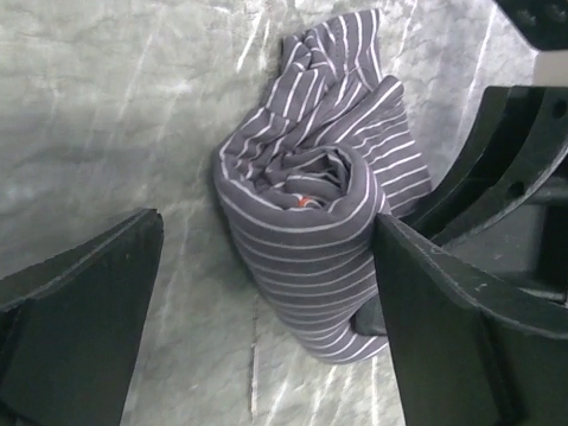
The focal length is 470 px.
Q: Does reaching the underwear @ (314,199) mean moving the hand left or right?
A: right
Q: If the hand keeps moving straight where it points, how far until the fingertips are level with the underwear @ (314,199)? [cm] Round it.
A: around 2 cm
